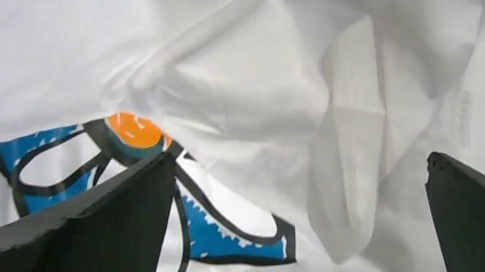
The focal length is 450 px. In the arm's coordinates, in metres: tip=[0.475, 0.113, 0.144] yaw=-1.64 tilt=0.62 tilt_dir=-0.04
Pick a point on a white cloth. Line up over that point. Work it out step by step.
White cloth: at (312, 15)
Going straight down, the gripper lands at: (305, 89)
Offset right in the image ≈ 0.004 m
Offset up in the image ≈ 0.042 m
Image right, in the arm's axes = (cos(yaw), sin(yaw)) = (cos(-1.64), sin(-1.64)) = (-0.069, -0.998)
Image up, in the arm's axes = (-sin(yaw), cos(yaw)) = (0.998, -0.069)
Move = offset right × image right + offset up × image up = 0.004 × (-0.069, -0.998) + 0.042 × (0.998, -0.069) = (0.042, -0.007) m
New position = tip + move = (0.475, 0.113) + (0.042, -0.007) = (0.517, 0.106) m
Length of the move = √(0.042² + (-0.007)²) = 0.043 m
Lined up already (within 0.02 m)? 0.043 ≥ 0.02, so no
